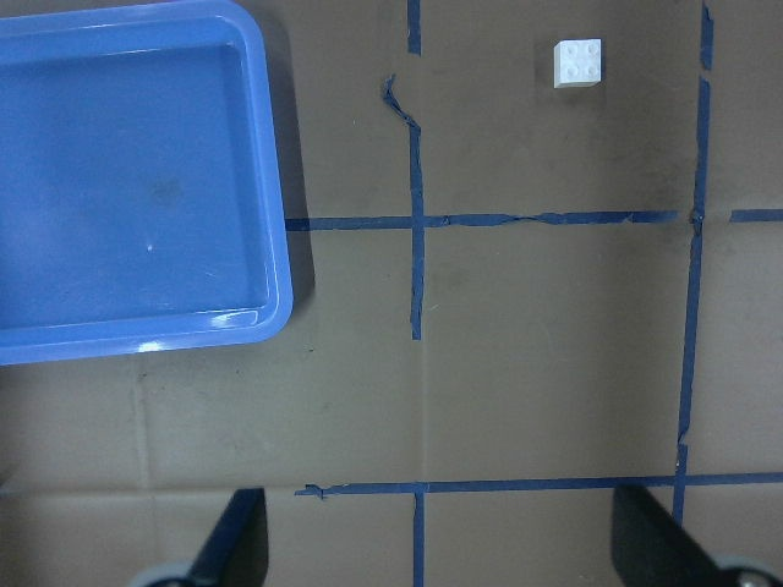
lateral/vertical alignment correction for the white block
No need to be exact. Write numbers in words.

thirteen centimetres to the right, then twenty-one centimetres up

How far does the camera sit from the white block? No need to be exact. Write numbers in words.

forty-four centimetres

